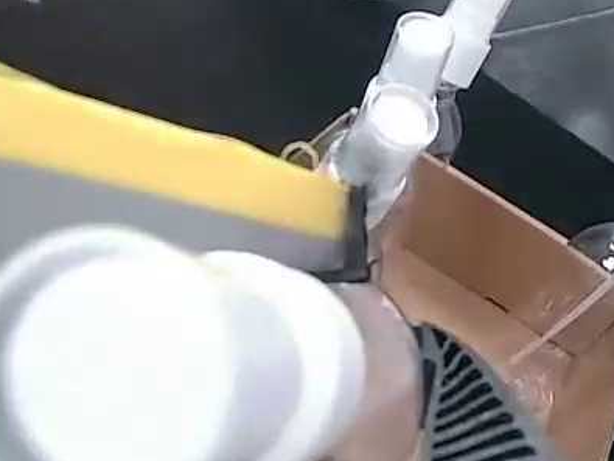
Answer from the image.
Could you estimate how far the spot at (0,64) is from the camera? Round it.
about 35 cm
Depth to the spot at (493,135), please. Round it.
about 43 cm
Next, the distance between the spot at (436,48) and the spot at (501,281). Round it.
about 15 cm
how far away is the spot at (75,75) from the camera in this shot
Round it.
about 36 cm
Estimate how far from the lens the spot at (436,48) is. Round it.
about 20 cm
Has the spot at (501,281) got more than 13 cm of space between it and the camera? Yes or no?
yes
